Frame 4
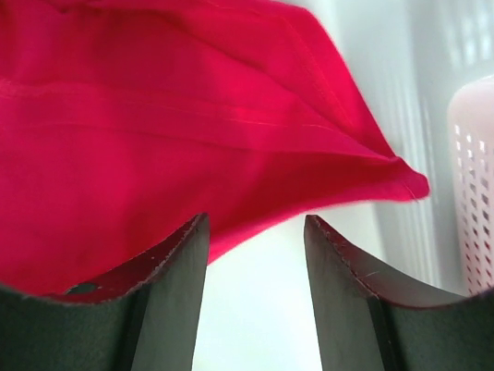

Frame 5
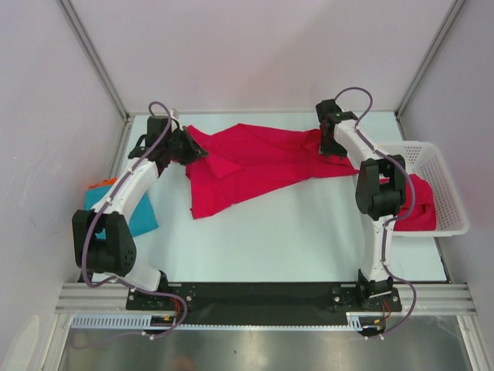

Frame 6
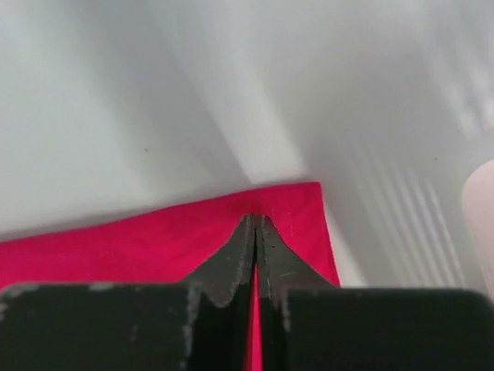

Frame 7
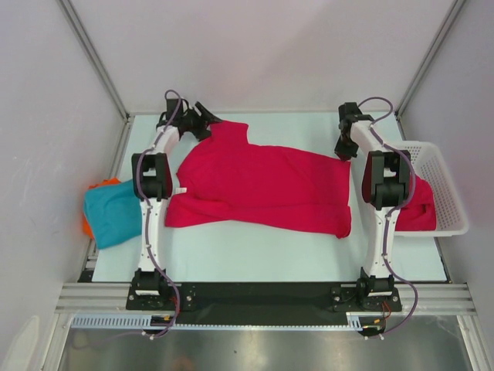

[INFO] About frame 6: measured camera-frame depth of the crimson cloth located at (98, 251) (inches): 6.5
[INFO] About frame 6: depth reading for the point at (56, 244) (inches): 6.5
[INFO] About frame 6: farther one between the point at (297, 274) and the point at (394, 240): point at (394, 240)
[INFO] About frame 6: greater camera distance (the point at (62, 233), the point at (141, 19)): point at (62, 233)
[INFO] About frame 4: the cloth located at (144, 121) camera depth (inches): 7.5
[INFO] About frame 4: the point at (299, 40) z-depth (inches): 7.5
